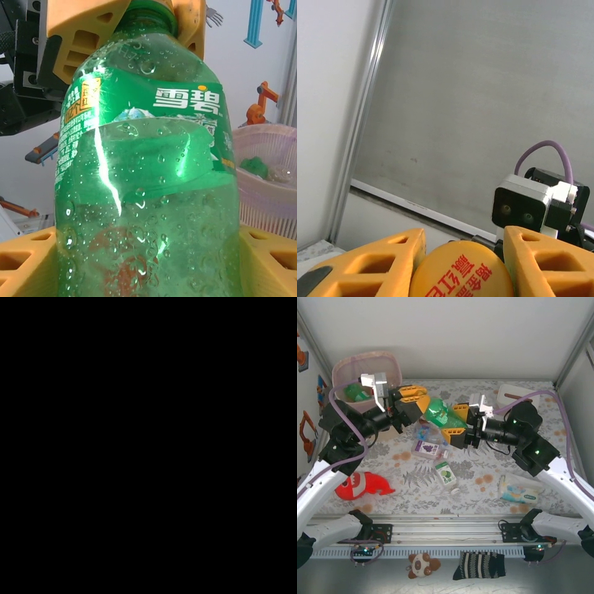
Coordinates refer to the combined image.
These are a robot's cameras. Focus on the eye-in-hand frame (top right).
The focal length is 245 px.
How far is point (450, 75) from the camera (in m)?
0.836
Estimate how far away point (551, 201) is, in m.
0.186
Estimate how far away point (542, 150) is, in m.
0.770
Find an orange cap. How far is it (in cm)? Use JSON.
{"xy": [460, 275], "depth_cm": 6.8}
